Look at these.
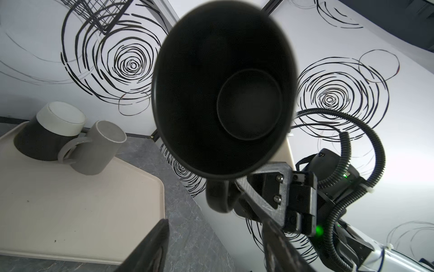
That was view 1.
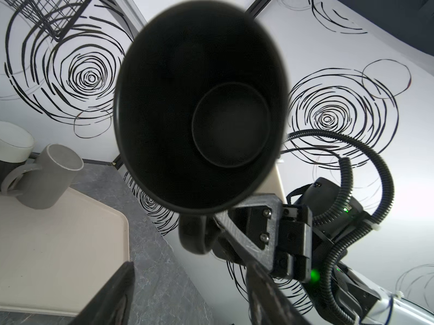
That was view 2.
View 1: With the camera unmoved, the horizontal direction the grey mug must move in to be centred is right.
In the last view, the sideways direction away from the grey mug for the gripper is right.
